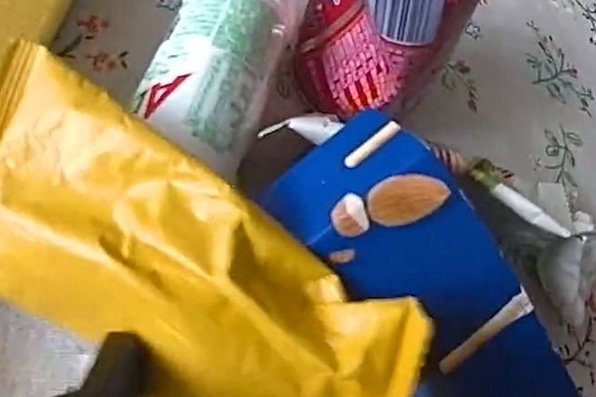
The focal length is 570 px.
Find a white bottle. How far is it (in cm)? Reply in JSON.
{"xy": [220, 52], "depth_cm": 14.7}
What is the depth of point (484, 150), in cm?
20.9
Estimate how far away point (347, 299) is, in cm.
11.0
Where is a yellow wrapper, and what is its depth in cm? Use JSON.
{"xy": [183, 263], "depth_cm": 10.6}
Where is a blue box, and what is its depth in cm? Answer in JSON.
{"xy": [431, 272], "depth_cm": 11.9}
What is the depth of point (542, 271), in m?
0.179
